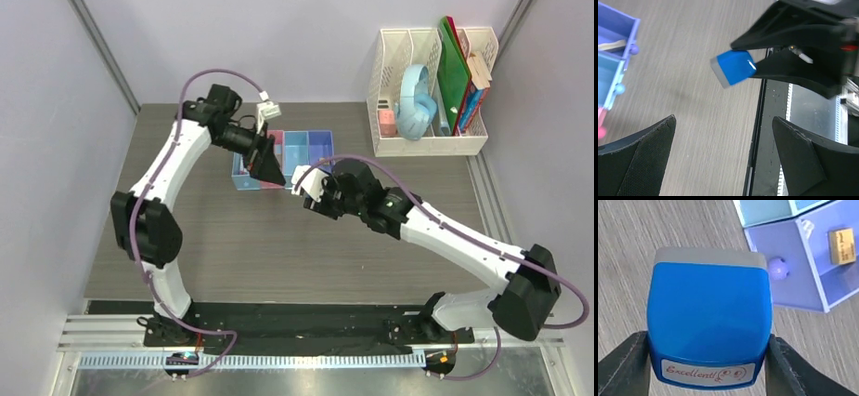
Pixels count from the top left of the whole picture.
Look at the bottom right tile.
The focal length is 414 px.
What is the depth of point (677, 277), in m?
0.14
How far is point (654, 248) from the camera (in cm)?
32.9
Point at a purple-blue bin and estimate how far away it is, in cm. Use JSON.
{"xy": [787, 259], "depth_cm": 32.1}
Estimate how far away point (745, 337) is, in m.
0.13
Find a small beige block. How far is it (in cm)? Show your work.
Position in the image: (838, 245)
Edges: (840, 229), (844, 265)
Apparent span = √((844 − 840)² + (265 − 229)²) = 36 px
True span ≈ 3.4 cm
Distance from the camera = focal length × true span ÷ apparent span = 414 × 3.4 ÷ 36 = 39.1 cm
